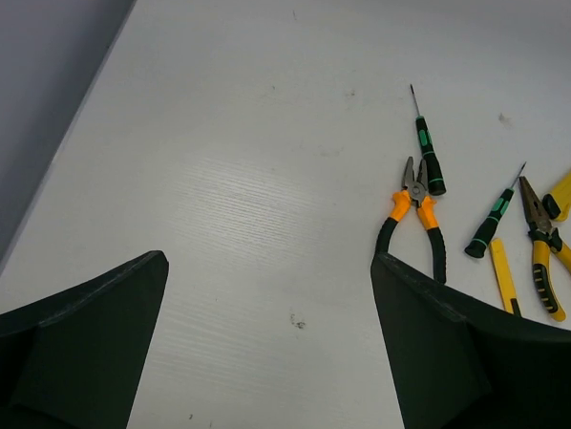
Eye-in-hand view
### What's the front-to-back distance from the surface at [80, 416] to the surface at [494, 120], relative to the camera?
36.7 cm

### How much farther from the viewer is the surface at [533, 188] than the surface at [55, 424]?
35.2 cm

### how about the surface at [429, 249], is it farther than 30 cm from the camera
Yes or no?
yes

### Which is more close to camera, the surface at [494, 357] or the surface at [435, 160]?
the surface at [494, 357]

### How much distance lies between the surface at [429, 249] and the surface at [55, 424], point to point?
37.5 cm

